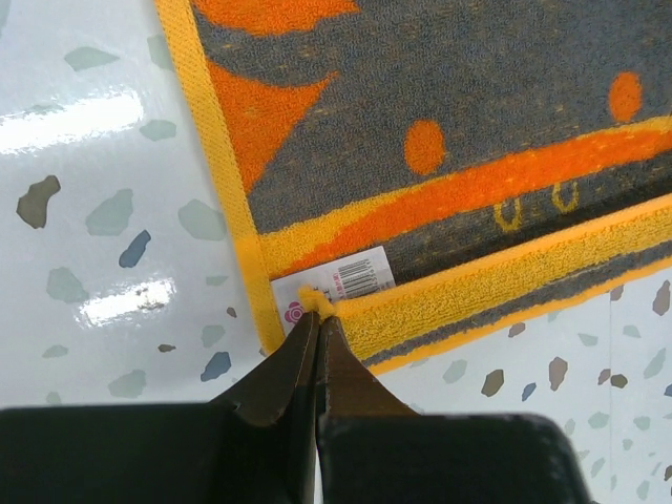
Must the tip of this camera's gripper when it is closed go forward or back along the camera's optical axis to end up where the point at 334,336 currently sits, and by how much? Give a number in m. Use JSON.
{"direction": "back", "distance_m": 0.031}

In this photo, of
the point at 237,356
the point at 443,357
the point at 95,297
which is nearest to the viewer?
the point at 95,297

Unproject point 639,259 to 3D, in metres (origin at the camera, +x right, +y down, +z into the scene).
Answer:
(0.150, 0.002, 0.205)

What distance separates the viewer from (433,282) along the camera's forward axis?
0.546 ft

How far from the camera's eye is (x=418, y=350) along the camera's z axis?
0.187m

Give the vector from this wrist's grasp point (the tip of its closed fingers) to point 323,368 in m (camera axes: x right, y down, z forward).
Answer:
(0.004, 0.002, -0.053)

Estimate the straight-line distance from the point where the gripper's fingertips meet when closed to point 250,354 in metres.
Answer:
0.044

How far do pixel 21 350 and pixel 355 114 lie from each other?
15.2 centimetres

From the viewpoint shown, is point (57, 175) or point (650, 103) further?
point (650, 103)

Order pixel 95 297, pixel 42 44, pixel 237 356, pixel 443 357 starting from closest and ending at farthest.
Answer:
1. pixel 42 44
2. pixel 95 297
3. pixel 237 356
4. pixel 443 357

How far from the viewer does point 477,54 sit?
156 millimetres

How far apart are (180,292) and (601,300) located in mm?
207

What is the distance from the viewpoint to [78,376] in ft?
0.519

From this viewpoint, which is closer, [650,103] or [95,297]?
[95,297]

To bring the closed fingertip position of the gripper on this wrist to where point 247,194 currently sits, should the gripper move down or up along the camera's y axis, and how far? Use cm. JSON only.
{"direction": "up", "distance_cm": 4.7}

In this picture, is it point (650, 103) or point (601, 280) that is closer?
point (650, 103)

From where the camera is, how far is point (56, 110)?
0.132 metres

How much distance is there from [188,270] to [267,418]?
4.20 inches

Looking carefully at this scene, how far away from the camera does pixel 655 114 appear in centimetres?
18.1

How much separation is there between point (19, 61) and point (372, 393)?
146mm

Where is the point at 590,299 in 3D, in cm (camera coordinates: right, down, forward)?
(12.9, 2.3, 21.1)

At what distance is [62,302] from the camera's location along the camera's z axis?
0.149m

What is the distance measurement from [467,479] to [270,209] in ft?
0.438

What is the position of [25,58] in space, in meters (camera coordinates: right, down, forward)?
(-0.099, -0.062, 0.127)

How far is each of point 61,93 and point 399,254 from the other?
13.2 cm

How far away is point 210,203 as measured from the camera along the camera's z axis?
15.2 cm

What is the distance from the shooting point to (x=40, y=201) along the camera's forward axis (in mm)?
139
